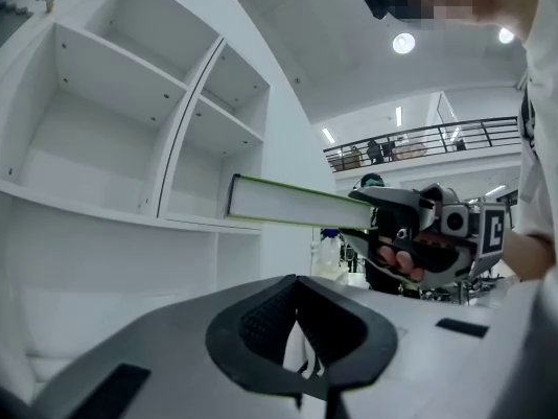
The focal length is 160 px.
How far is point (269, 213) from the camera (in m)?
0.11
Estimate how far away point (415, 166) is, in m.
3.32
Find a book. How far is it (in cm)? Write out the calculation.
Pixel: (284, 206)
Opposite edges: (297, 223), (303, 188)
Size in the image = √((303 - 297)² + (223 - 188)²) = 36 px
Actual size ≈ 2.8 cm
Distance = focal length × actual size / size in the image = 160 × 2.8 / 36 = 12.4 cm
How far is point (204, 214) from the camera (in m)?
0.55
